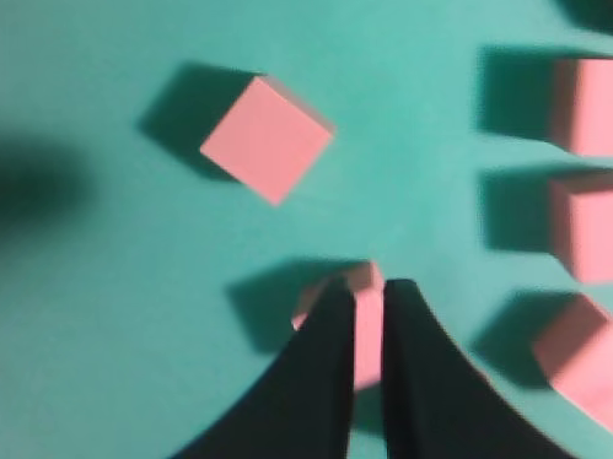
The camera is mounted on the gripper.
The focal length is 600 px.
Ignore everything else; how wide is the pink cube @ (270, 136)? Report lengths in centimetres. Reply in plain English. It's about 3.1 centimetres across.
I'd like the distance from the camera to the pink cube @ (270, 136). Report lengths in centimetres. Reply in plain English. Looks like 19.5 centimetres.
